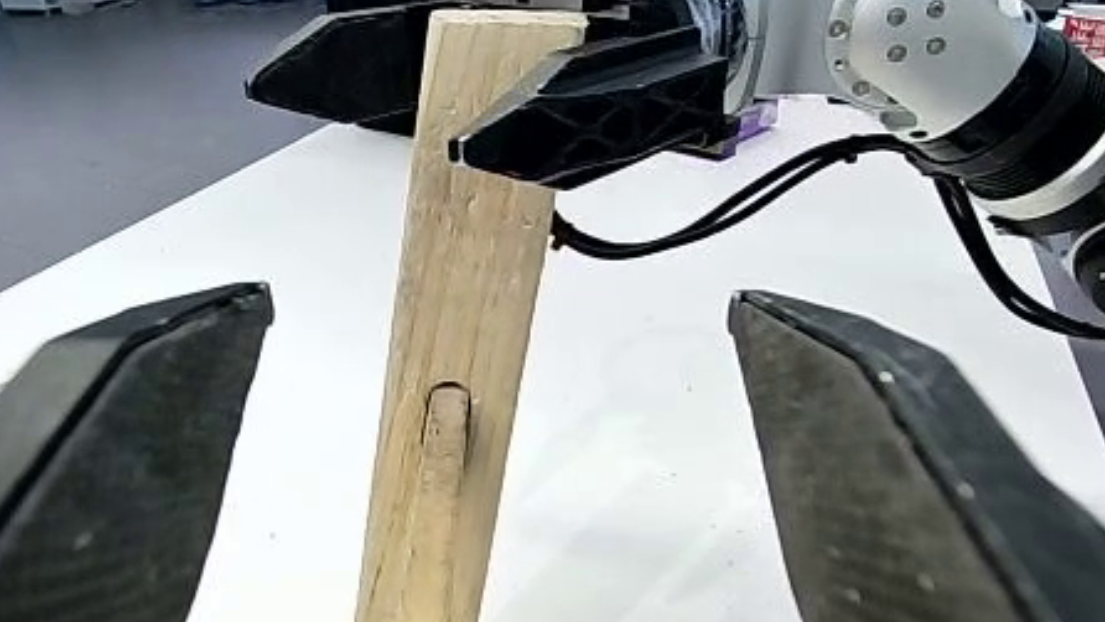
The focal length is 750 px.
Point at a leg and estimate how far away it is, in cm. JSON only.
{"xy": [476, 231], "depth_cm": 20.1}
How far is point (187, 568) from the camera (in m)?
0.08
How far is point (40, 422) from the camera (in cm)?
6.1
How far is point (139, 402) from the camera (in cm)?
6.9
